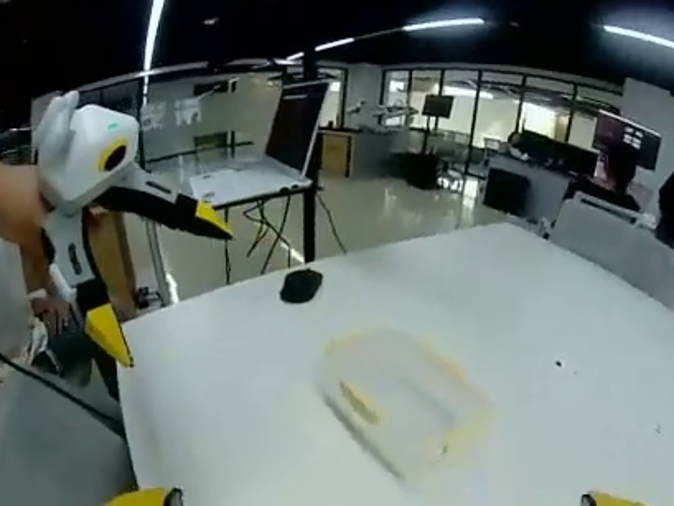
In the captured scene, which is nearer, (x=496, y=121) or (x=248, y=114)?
(x=496, y=121)

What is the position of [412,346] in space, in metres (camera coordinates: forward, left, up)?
(0.492, -0.113, -0.139)

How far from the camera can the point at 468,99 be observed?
5.149 meters

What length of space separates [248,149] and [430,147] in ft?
10.107

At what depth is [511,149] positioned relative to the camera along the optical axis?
13.562ft

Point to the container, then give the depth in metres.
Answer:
(404,398), 0.396 metres

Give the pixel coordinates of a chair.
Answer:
[27, 483]

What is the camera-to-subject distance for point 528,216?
3.678 meters

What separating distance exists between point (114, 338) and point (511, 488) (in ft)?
1.293

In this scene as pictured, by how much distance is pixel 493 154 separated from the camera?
427.0 centimetres

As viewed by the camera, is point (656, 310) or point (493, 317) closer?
point (493, 317)

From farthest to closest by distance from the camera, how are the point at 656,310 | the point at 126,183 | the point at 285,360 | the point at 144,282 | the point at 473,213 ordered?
the point at 473,213 → the point at 144,282 → the point at 656,310 → the point at 285,360 → the point at 126,183

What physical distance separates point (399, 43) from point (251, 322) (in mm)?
6605

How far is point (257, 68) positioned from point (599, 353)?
6.332 meters

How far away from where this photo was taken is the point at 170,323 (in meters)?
0.540

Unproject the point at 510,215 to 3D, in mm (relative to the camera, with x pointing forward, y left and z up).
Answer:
(3840, -2067, 538)

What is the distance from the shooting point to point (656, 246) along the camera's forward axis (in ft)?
2.345

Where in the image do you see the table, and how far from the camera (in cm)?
(585, 401), 37.1 cm

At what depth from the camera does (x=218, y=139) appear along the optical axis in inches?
219.70

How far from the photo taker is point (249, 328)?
1.732 ft
